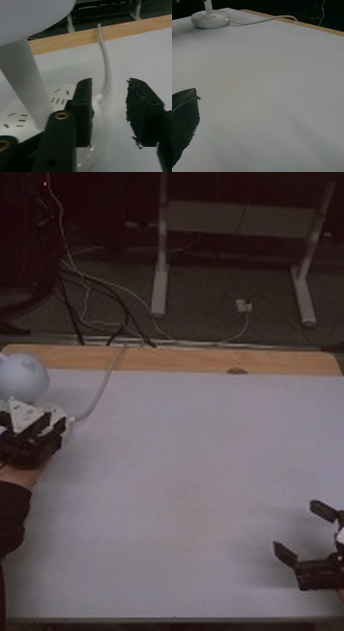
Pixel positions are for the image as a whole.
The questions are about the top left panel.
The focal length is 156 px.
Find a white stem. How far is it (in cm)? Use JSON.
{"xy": [21, 82], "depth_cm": 11.0}
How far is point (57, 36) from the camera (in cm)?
37.0
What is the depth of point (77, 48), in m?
0.306
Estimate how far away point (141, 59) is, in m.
0.277
